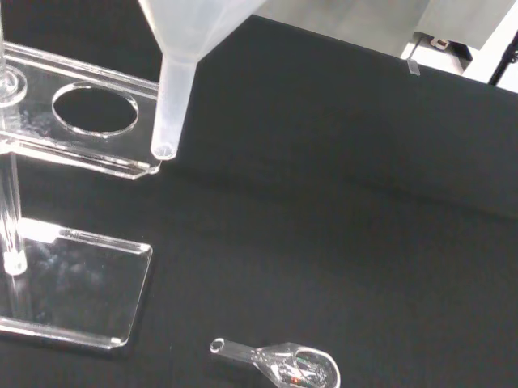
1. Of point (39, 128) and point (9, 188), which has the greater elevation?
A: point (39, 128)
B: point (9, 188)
A
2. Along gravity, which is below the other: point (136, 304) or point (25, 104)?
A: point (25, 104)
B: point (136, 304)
B
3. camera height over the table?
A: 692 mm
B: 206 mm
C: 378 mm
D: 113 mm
C
